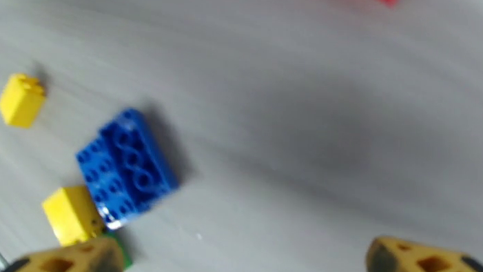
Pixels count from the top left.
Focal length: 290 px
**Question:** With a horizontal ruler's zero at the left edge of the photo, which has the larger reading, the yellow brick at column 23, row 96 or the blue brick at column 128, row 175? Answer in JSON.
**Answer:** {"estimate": "the blue brick"}

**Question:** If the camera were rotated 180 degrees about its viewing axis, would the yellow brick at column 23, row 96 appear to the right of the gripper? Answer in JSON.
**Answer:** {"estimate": "yes"}

